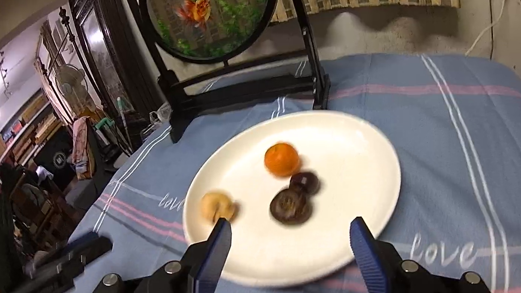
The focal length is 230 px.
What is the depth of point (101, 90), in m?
1.31
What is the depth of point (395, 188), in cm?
19.7
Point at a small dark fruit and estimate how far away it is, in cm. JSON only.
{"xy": [305, 182], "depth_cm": 24.7}
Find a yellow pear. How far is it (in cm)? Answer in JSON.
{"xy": [216, 206], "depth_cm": 24.6}
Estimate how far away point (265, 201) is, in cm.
27.2
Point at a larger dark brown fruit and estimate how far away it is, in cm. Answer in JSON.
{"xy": [290, 206], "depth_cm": 22.8}
